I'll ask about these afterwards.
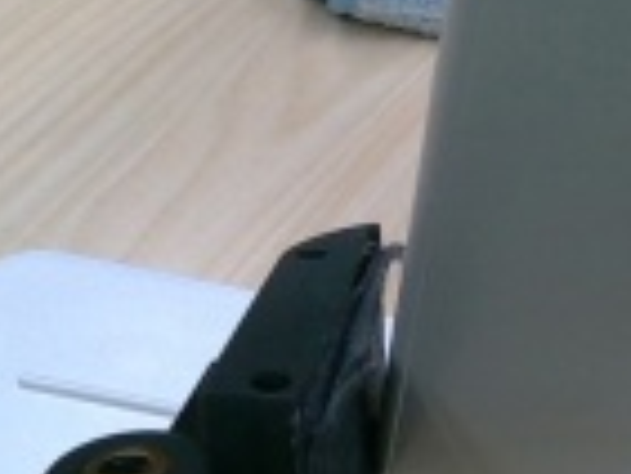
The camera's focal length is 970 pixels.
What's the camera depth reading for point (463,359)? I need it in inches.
3.2
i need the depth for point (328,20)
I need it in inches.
13.5
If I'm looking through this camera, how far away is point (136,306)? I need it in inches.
9.7
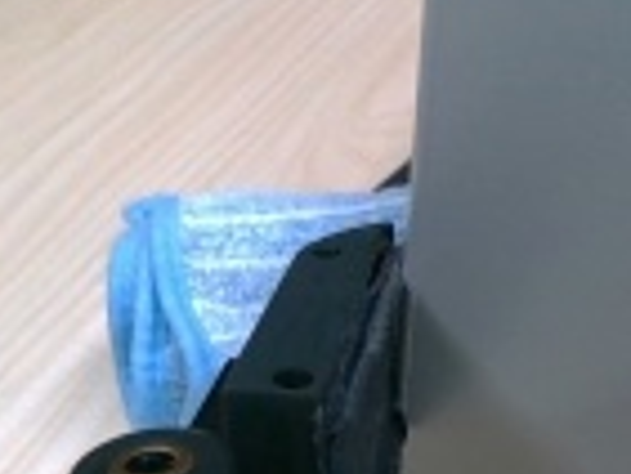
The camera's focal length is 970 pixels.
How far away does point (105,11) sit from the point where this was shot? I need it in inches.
19.8
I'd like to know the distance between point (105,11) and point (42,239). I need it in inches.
6.4
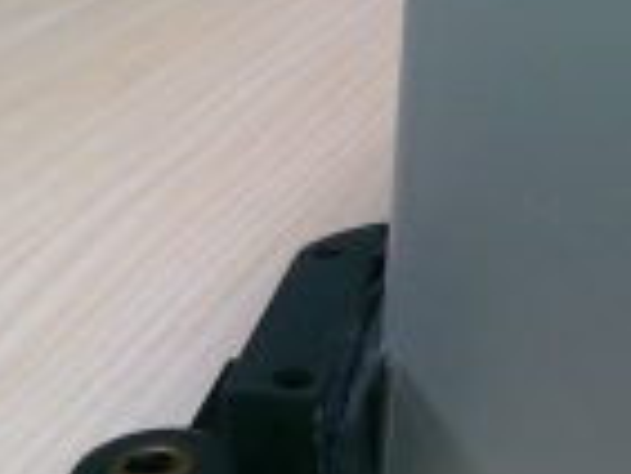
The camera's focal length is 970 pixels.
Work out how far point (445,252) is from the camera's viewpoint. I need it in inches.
3.0
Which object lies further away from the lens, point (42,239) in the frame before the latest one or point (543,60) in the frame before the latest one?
point (42,239) in the frame before the latest one
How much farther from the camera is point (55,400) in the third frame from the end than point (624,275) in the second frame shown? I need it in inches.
5.9
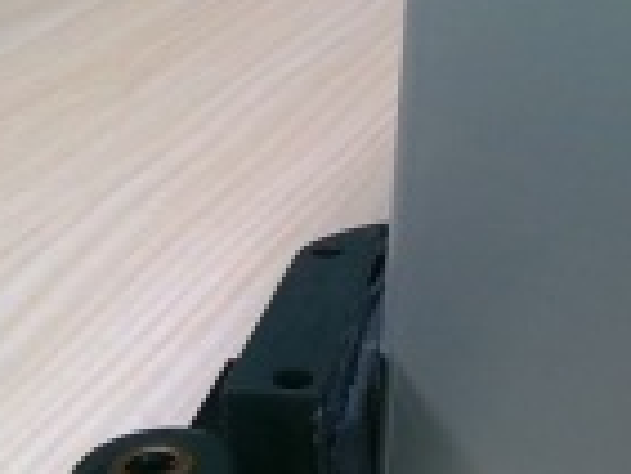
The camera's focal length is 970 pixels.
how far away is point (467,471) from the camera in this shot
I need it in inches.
3.3
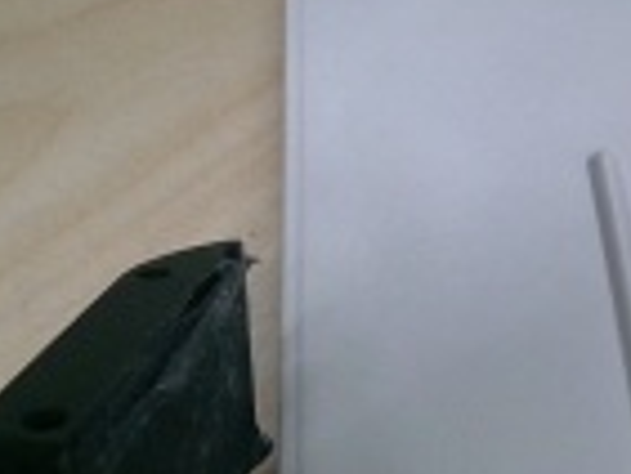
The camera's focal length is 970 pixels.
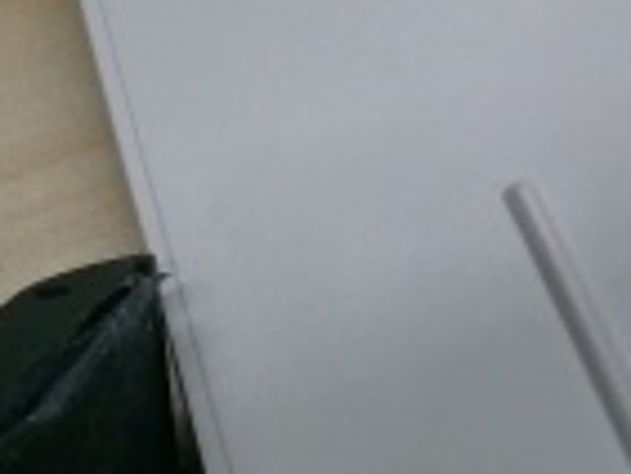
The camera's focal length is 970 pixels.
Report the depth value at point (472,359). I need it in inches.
3.5
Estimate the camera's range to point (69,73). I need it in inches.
5.2
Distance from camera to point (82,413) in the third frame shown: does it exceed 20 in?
No
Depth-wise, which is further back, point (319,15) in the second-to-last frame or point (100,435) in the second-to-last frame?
point (319,15) in the second-to-last frame
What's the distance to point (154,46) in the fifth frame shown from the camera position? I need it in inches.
5.8
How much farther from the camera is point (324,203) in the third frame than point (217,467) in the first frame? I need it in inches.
12.5
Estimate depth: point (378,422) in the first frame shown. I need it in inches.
3.7
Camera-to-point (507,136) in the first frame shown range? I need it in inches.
2.6
